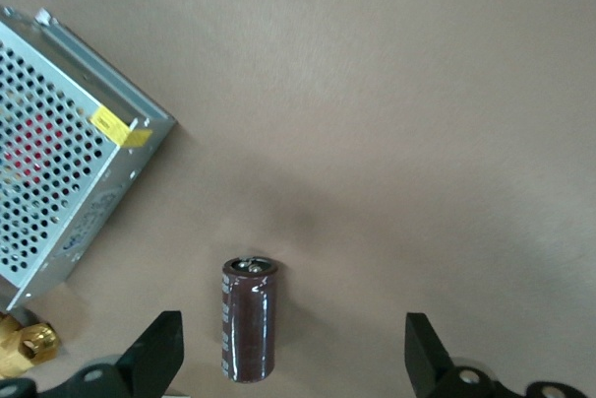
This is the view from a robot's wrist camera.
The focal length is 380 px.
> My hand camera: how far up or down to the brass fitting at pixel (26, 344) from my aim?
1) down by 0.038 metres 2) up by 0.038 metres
1)
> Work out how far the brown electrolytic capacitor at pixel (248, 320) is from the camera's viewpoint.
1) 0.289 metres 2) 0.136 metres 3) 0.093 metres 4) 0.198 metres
4)
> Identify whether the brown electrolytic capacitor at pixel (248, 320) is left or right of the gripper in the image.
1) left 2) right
1)
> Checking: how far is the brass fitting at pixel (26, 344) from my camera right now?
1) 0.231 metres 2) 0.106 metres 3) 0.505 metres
1)
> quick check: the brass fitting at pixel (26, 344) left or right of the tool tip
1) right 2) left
2)
